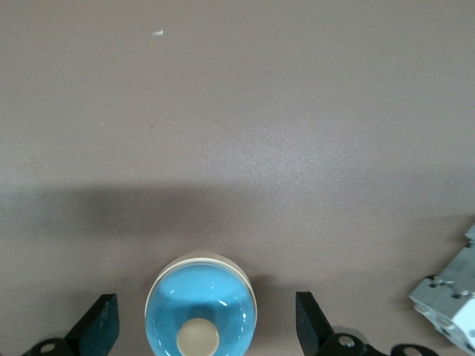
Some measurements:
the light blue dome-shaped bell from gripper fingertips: 1.7 cm
